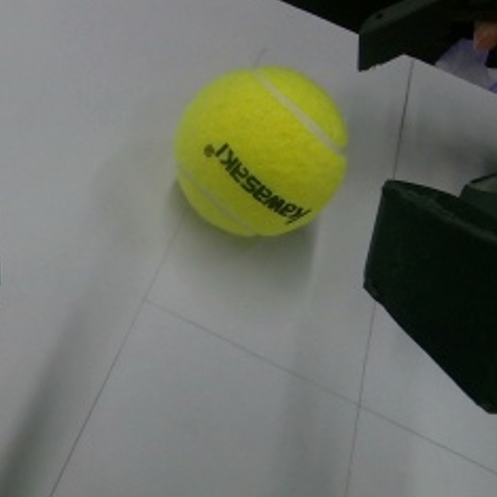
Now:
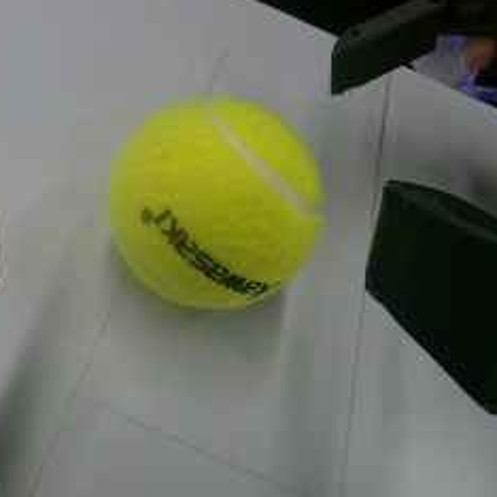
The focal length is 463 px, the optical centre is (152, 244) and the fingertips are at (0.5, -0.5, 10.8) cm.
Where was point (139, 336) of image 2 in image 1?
[195, 260]
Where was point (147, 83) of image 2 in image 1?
[198, 70]
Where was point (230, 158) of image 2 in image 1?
[275, 104]
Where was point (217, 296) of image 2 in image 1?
[262, 217]
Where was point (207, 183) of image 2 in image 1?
[257, 123]
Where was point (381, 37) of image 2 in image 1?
[402, 19]
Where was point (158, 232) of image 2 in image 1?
[217, 163]
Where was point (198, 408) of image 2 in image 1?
[243, 316]
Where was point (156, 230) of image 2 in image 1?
[216, 161]
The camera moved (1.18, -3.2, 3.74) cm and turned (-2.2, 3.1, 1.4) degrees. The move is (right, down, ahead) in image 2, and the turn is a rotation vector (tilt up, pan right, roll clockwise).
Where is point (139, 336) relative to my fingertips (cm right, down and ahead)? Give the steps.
Match in image 1: (195, 260)
Lens distortion: small
Without the rotation = (195, 260) rotated by (2.2, -3.1, -1.4) degrees = (170, 241)
Parallax in y = 241 - 336 = -95 px
Pixels from centre = 241 - 244 = -3 px
Depth = (focal length × move down - pixels from centre × move ahead) / parallax = (463 × (-3.2) - (-3) × 3.74) / (-95) = (-1481.6 - (-11.22)) / (-95) = -1470.38 / (-95) = 15.5 cm
Right of the camera = (x - centre x) × depth / focal length = (139 - 152) × 15.5 / 463 = -0.4 cm
Down from the camera = (y - centre y) × depth / focal length = (336 - 244) × 15.5 / 463 = 3.1 cm
Offset = (right, down, depth) - fingertips = (-0.4, 3.1, 15.5) - (0.5, -0.5, 10.8) = (-0.9, 3.6, 4.7) cm
Is that point where the fingertips would close? no
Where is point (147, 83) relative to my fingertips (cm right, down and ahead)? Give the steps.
Match in image 1: (198, 70)
Lens distortion: small
Without the rotation = (198, 70) rotated by (2.2, -3.1, -1.4) degrees = (169, 49)
Parallax in y = 49 - 83 = -34 px
Pixels from centre = 49 - 244 = -195 px
Depth = (focal length × move down - pixels from centre × move ahead) / parallax = (463 × (-3.2) - (-195) × 3.74) / (-34) = (-1481.6 - (-729.3)) / (-34) = -752.3 / (-34) = 22.1 cm
Right of the camera = (x - centre x) × depth / focal length = (147 - 152) × 22.1 / 463 = -0.2 cm
Down from the camera = (y - centre y) × depth / focal length = (83 - 244) × 22.1 / 463 = -7.7 cm
Offset = (right, down, depth) - fingertips = (-0.2, -7.7, 22.1) - (0.5, -0.5, 10.8) = (-0.7, -7.2, 11.3) cm
Is that point where the fingertips would close? no
